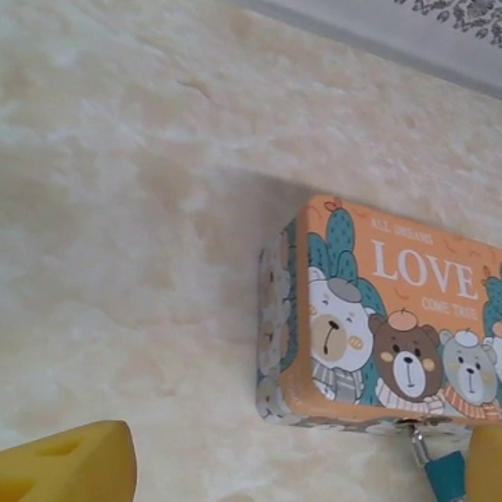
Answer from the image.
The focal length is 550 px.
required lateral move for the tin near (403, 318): right
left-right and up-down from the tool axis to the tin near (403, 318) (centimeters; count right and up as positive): [+6.1, -10.6]
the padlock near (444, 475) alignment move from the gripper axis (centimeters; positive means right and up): [+8.7, -18.9]
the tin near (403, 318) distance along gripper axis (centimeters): 20.6
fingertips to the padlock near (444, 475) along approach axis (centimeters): 16.5
